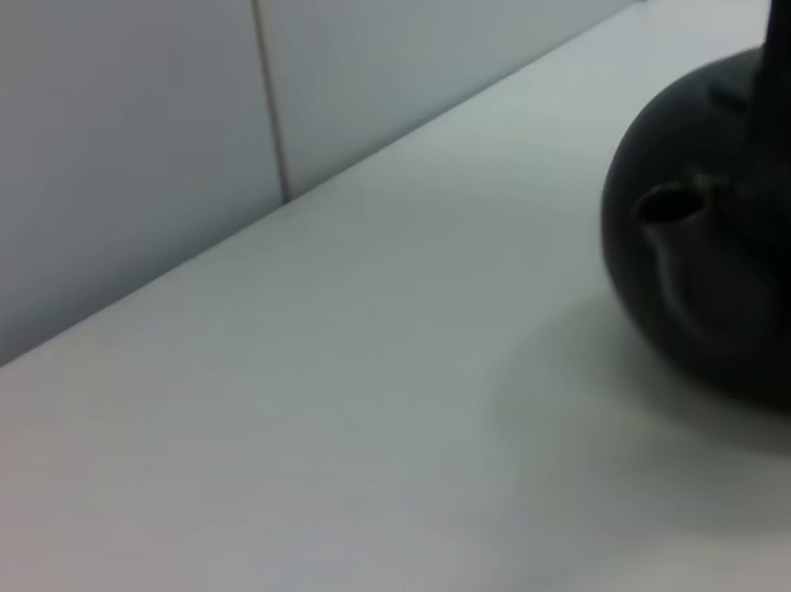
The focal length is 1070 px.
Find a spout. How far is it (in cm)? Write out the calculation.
Position in the image: (721, 285)
Edges: (665, 300), (746, 238)
Span in the image = √((746 − 665)² + (300 − 238)²) = 102 px
Real span ≈ 2.4 cm
Depth = focal length × real span / span in the image = 1070 × 2.4 / 102 = 25.2 cm
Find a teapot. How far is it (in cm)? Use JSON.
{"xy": [781, 192], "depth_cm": 26.9}
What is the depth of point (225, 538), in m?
0.29
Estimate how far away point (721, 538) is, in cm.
26.7
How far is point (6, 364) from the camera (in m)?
0.40
